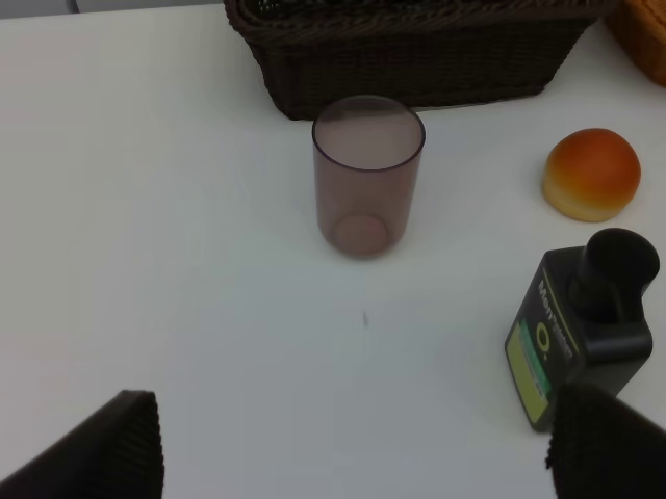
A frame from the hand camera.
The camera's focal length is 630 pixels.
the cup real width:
0.06 metres
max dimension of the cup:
0.11 metres
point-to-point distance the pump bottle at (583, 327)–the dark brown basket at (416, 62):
0.27 metres
